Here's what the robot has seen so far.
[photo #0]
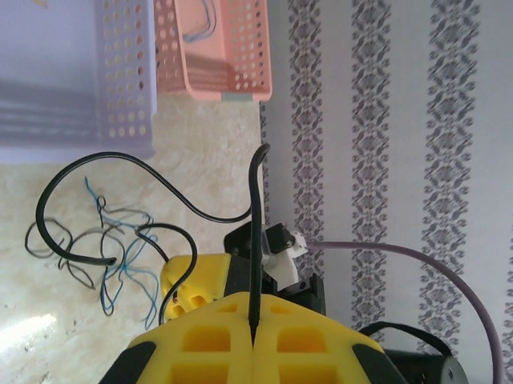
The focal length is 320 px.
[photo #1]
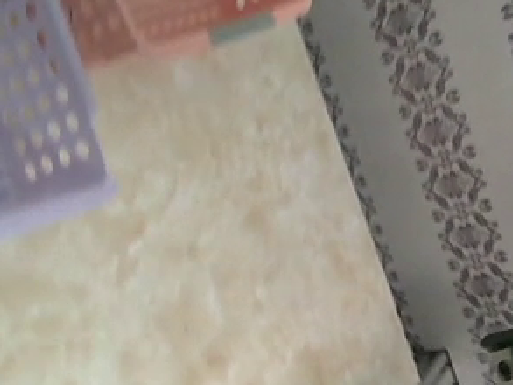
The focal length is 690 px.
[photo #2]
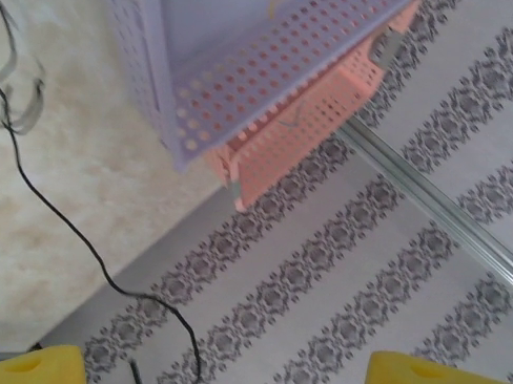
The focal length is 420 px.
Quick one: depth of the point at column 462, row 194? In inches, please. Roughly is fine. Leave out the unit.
31

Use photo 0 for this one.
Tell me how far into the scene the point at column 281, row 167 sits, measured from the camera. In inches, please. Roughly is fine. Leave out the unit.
29

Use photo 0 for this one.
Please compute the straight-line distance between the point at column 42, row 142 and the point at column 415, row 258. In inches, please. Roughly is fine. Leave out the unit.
25

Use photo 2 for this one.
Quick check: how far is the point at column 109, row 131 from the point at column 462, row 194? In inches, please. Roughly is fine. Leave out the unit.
26

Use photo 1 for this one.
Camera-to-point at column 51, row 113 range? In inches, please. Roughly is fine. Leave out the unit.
15

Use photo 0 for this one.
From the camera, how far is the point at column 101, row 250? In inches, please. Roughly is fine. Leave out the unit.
14

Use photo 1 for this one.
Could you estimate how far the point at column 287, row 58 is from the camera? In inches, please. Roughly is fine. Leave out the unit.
26

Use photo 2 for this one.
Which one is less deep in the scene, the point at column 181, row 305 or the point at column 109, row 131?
point at column 109, row 131

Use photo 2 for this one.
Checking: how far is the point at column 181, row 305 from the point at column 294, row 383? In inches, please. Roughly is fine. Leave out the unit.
9

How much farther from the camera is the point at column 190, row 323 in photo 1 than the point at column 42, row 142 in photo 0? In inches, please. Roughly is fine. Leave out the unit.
8

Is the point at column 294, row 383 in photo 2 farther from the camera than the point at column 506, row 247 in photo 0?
yes

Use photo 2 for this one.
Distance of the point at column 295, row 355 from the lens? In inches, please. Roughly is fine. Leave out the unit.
28

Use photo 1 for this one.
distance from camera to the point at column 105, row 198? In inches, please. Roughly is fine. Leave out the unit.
14

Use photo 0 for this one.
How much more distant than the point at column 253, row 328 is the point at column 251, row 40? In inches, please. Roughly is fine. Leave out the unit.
17

